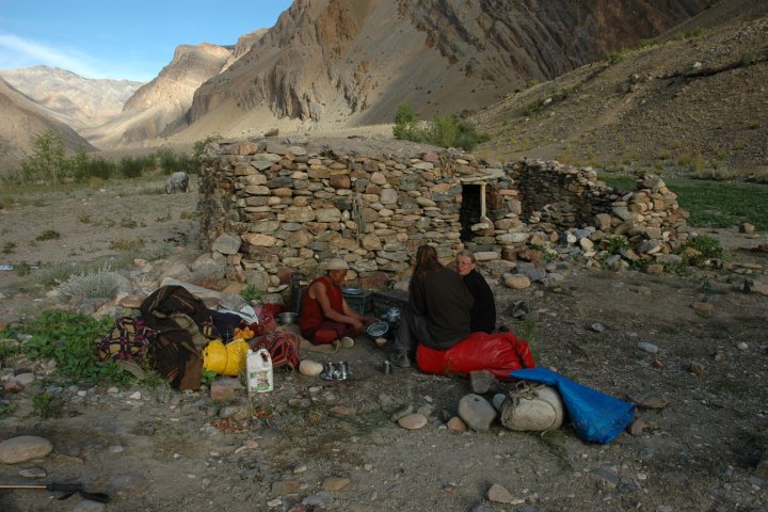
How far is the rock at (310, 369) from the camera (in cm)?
431.4
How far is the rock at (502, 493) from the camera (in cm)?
274.1
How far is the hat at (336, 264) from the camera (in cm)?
510.0
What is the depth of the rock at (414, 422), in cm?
346.6
